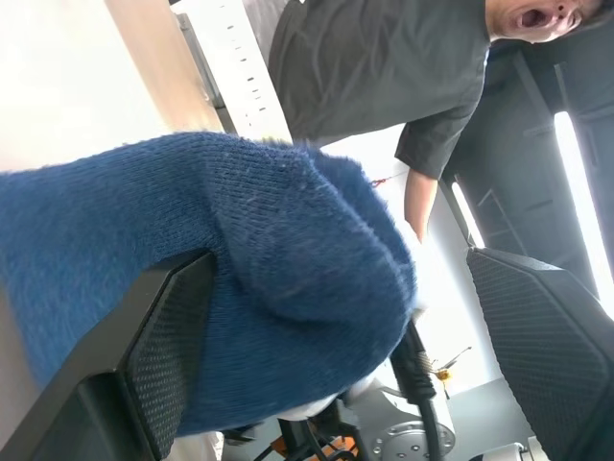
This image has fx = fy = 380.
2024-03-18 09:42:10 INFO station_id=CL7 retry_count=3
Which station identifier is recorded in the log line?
The recorded station identifier is CL7.
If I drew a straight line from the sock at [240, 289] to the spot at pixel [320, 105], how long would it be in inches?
roughly 32 inches
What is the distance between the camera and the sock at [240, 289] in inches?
Maybe 4 inches.
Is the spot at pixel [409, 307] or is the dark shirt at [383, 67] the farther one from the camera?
That would be the dark shirt at [383, 67].
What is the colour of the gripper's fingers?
Black
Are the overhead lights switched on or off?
The overhead lights are switched on.
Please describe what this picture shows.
A tilted view from a gripper shows a piece of blue knitted fabric between its dark fingers, with a person in a dark shirt standing behind it in a room with bright strip lights.
